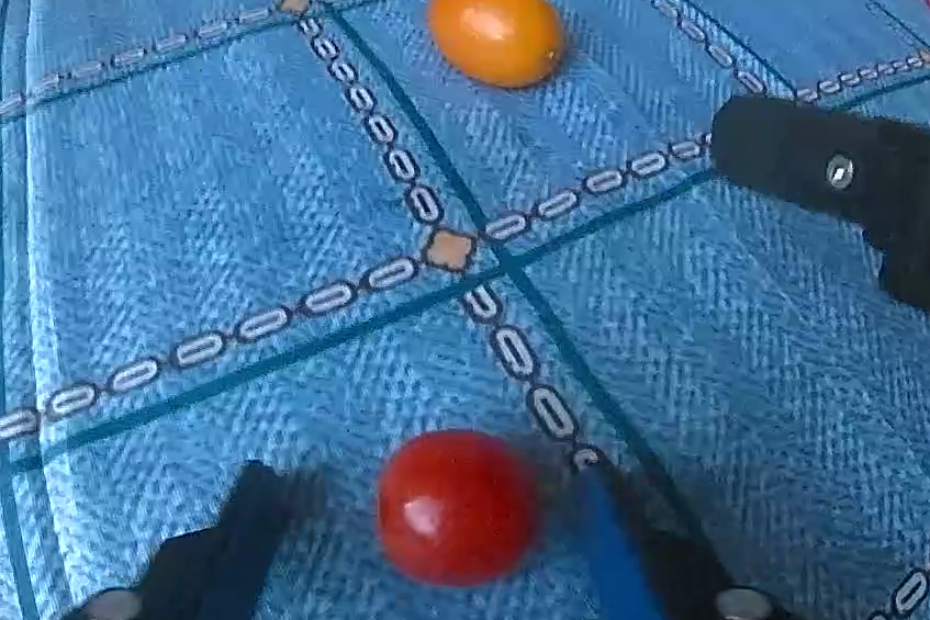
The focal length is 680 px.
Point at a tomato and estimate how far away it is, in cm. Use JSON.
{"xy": [458, 507], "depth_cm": 9.8}
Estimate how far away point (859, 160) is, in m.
0.097
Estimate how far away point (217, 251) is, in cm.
15.4
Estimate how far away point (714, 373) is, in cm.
13.6
